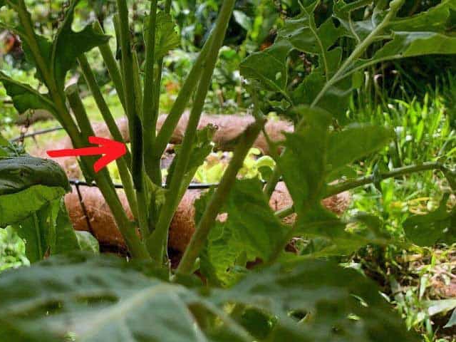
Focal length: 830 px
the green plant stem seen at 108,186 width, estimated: 1.0 centimetres.
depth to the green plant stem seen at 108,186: 66.7 centimetres.
